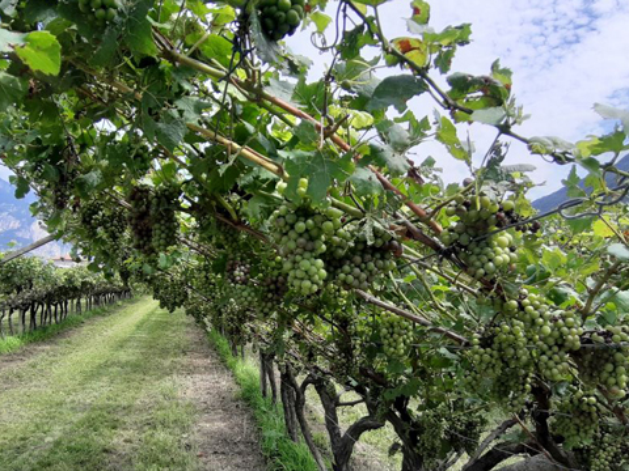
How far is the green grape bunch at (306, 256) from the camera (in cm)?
135.7
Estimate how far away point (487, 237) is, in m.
1.344
